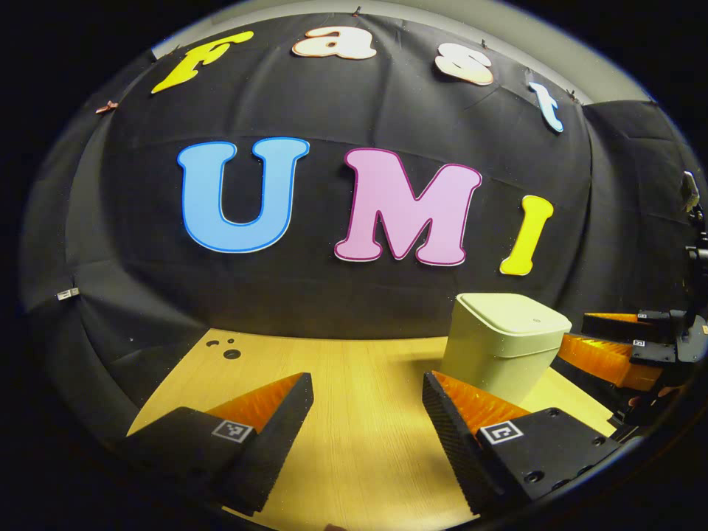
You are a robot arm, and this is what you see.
depth at the wooden desk seen at [363, 413] - 41.9 centimetres
the spot at pixel [332, 216] z distance from camera - 53.3 centimetres
measured depth of the spot at pixel [336, 360] - 62.3 centimetres
nearer the camera, the spot at pixel [474, 391] or the spot at pixel [501, 415] - the spot at pixel [501, 415]
the spot at pixel [366, 265] camera range - 58.6 centimetres
the spot at pixel [273, 394] depth estimate - 11.0 centimetres
the spot at pixel [215, 259] distance from viewpoint - 53.3 centimetres
